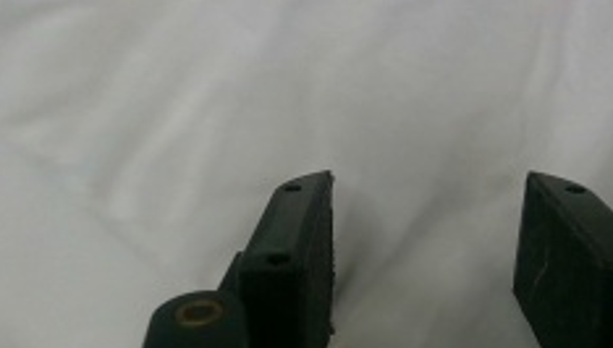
The spot at (155, 184) appears at a camera distance of 17.0 centimetres.
The distance from the camera to the spot at (556, 108) comes out to 16.1 centimetres.
Checking the spot at (582, 121) against the spot at (339, 64), the farther from the camera turns out to be the spot at (339, 64).
The spot at (318, 17) is at a depth of 19.1 centimetres.
The distance from the spot at (556, 108) to the spot at (533, 281) is 7.8 centimetres.
Comparing the spot at (533, 281) with the spot at (161, 197), the nearer to the camera is the spot at (533, 281).
